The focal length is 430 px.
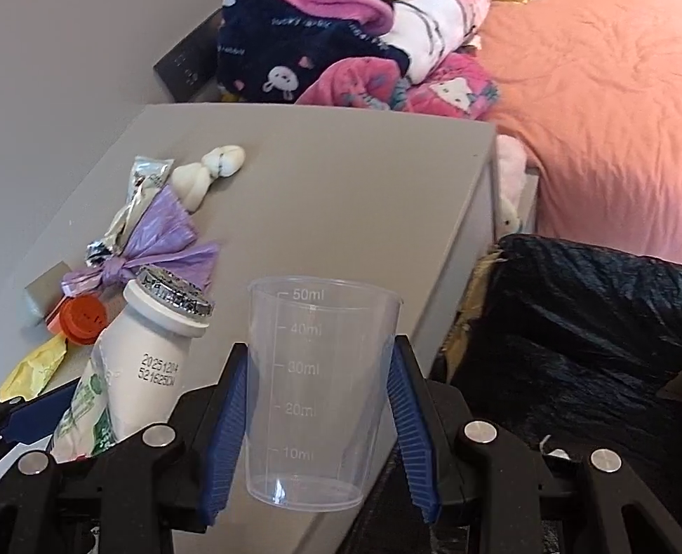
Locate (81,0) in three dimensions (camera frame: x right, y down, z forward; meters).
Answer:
(-0.342, -0.361, 0.403)

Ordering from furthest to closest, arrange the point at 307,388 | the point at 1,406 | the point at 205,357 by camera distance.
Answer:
the point at 205,357 → the point at 1,406 → the point at 307,388

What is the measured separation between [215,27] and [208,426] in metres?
0.695

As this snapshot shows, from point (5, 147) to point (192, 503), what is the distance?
545mm

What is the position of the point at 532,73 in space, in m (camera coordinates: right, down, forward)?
(0.387, -0.397, 0.726)

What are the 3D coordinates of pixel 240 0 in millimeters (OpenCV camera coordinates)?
(-140, -389, 503)

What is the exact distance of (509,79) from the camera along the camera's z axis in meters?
0.731

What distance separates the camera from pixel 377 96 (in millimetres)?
491

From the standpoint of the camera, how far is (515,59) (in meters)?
0.763

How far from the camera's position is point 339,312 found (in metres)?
0.098

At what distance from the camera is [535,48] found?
2.522 ft

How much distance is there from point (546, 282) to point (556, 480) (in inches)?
13.25

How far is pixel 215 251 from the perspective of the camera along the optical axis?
1.105 ft

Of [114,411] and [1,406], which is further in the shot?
[1,406]

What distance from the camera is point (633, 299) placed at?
32.2 cm

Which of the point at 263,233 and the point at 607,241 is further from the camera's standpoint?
the point at 607,241

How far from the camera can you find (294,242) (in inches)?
12.54

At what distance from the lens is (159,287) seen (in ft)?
0.433

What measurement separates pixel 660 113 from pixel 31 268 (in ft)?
3.429

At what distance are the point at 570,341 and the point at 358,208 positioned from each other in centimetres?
28.6

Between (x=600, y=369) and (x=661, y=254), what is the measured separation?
0.371 meters

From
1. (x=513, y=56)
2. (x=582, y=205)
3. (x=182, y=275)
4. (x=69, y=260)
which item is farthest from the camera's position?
(x=513, y=56)

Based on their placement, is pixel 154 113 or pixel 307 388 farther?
pixel 154 113
